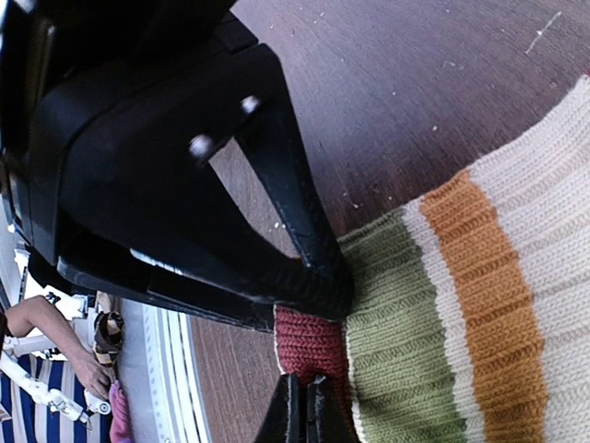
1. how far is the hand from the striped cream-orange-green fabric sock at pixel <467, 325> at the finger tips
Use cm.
5.6 cm
